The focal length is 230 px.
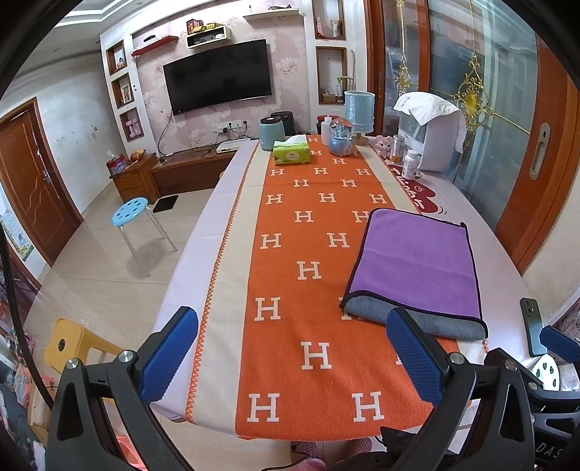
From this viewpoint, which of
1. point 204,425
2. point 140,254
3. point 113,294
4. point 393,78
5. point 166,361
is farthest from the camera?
point 140,254

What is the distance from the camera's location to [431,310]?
336mm

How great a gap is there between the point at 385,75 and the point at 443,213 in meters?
1.34

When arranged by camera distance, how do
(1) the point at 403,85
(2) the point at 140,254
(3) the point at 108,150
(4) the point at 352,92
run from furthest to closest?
(3) the point at 108,150
(2) the point at 140,254
(1) the point at 403,85
(4) the point at 352,92

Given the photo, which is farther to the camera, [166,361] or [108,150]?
[108,150]

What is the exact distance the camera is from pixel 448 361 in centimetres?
6.0

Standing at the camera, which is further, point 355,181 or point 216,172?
point 216,172

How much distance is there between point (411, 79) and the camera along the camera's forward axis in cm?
90.9

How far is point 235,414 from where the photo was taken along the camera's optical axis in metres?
0.24

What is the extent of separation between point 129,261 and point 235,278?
174.0cm

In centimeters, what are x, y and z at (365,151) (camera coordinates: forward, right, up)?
(88.5, 32.4, 36.2)

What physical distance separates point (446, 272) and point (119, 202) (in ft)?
11.21

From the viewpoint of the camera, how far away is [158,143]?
2244 mm

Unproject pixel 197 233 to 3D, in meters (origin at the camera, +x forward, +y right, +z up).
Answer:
(0.556, -0.242, 0.006)

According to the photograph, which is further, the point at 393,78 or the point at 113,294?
the point at 113,294

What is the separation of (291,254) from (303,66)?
2145 millimetres

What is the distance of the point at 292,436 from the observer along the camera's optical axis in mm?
217

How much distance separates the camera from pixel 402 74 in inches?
38.72

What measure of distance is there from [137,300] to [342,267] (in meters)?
1.52

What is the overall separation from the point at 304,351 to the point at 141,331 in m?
1.34

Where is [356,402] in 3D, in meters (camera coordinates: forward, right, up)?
(0.247, 0.096, -0.238)

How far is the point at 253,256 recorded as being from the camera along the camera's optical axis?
18.90 inches

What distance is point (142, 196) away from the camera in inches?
85.63
